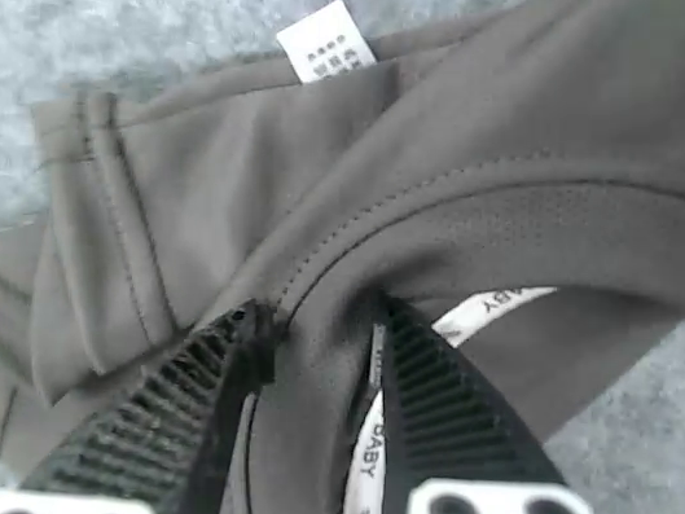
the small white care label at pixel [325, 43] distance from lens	0.13 m
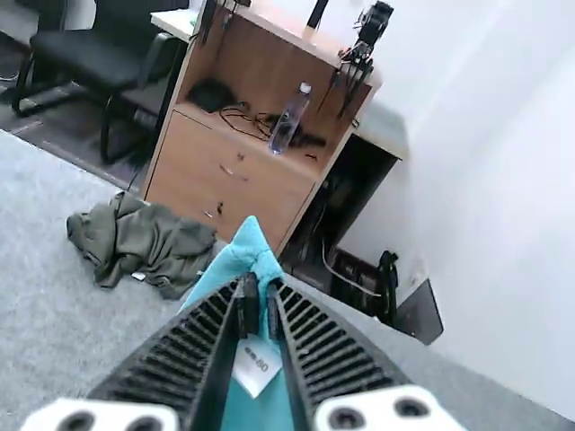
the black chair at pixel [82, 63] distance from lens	1.61 m
